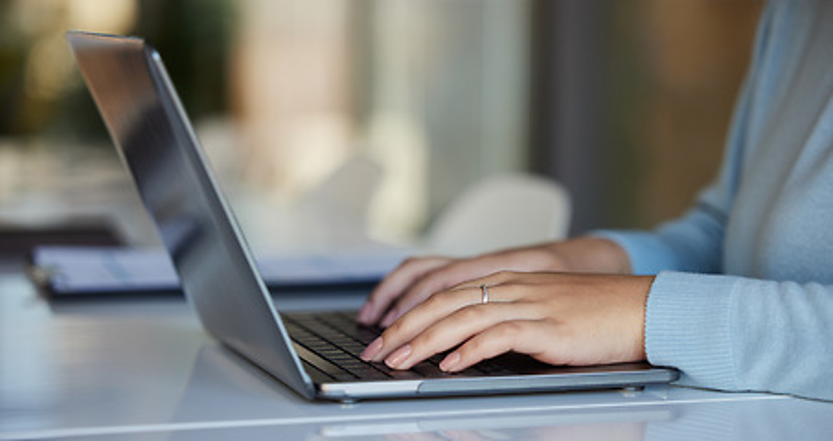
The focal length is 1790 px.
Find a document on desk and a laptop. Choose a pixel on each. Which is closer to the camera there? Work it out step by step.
Document on desk: at (164, 276), depth ≈ 143.0 cm
Laptop: at (238, 274), depth ≈ 97.9 cm
Depths: 97.9 < 143.0
Answer: laptop
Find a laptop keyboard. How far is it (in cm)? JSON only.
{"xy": [350, 342], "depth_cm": 109.4}
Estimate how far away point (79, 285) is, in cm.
138.7
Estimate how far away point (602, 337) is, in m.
1.009
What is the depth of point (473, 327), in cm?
99.7
